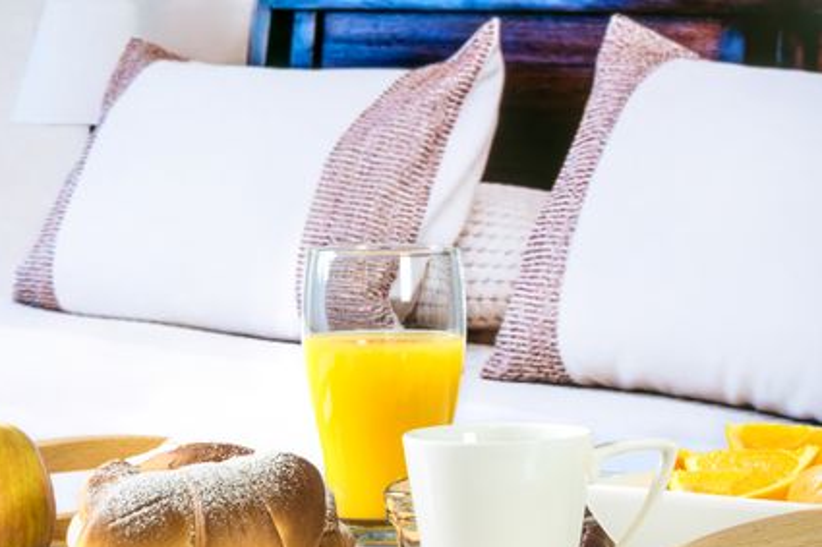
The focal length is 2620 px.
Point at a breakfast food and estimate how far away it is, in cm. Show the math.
Location: (200, 524)
Edges: (68, 538), (323, 513)
Size in pixels = √((323 − 68)² + (538 − 513)²) = 256 px
Actual size ≈ 12.0 cm
Depth = focal length × actual size / size in pixels = 2620 × 12.0 / 256 = 122.8 cm
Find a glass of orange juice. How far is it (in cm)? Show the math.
Location: (378, 366)
Edges: (358, 540), (393, 246)
Size in pixels = √((393 − 358)² + (540 − 246)²) = 296 px
Actual size ≈ 16.6 cm
Depth = focal length × actual size / size in pixels = 2620 × 16.6 / 296 = 146.9 cm
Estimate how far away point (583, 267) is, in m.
2.101
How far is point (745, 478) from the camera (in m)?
1.246
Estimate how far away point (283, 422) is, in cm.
195.5
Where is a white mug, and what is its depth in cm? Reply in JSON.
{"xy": [511, 518], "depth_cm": 112.7}
